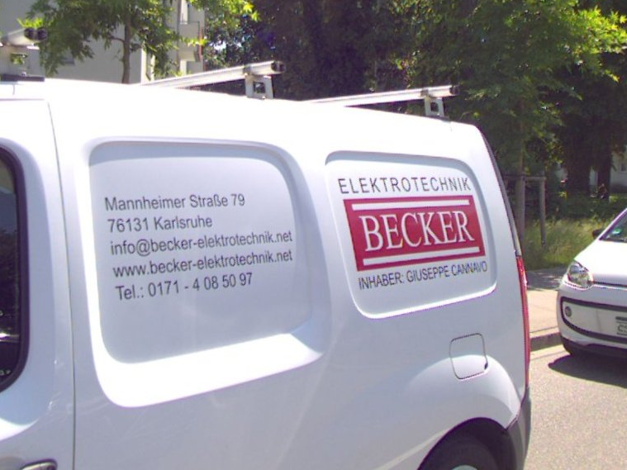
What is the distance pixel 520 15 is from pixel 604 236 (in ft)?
24.4

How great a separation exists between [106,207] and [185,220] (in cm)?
25

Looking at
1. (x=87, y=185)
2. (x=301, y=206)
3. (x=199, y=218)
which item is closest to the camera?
(x=87, y=185)

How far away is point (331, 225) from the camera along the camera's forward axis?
260 cm

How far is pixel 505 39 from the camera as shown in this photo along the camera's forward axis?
538 inches

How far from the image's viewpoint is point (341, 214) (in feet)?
8.68

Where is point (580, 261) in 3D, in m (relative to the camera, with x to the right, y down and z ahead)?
(2.21, 0.20, 7.28)

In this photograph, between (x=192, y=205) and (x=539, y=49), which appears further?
(x=539, y=49)

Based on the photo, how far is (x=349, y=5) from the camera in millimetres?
15990

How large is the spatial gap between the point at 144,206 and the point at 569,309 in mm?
5740

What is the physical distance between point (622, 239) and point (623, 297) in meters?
0.85

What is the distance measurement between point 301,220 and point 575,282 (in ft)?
17.1

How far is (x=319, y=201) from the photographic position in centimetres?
259

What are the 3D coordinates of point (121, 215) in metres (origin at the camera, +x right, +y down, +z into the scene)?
(-0.47, -0.05, 1.97)

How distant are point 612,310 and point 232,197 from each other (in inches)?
204

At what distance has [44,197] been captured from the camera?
1840 mm

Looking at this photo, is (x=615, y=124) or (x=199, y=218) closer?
(x=199, y=218)

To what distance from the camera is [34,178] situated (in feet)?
6.07

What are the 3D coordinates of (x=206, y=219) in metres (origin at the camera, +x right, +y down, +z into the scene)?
(-0.30, -0.04, 2.24)

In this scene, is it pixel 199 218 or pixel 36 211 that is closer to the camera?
pixel 36 211

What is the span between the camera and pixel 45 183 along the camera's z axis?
1.88m

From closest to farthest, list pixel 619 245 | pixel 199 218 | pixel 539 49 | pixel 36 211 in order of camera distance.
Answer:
pixel 36 211, pixel 199 218, pixel 619 245, pixel 539 49

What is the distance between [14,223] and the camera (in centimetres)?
188
